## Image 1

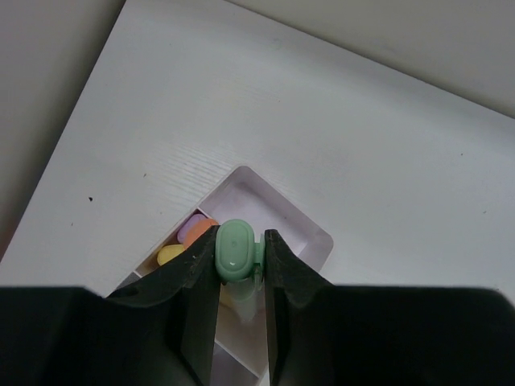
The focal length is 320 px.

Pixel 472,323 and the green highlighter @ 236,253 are 9.5 cm apart.
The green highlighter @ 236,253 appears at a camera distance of 12.2 cm.
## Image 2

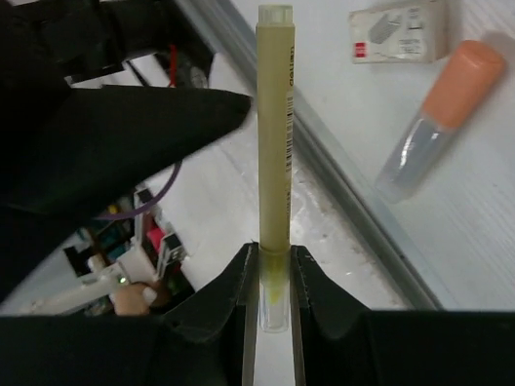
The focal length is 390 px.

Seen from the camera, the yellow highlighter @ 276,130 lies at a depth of 11.9 cm.
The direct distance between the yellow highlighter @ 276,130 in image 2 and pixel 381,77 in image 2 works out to 15.1 cm.
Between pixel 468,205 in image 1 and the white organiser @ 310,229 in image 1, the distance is 16.8 cm.
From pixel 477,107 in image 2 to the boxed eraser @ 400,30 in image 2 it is 5.8 cm.
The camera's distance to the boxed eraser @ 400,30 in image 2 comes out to 20.0 cm.
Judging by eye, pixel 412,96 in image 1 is 32.4 cm from the camera.
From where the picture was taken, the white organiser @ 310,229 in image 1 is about 29.3 cm away.
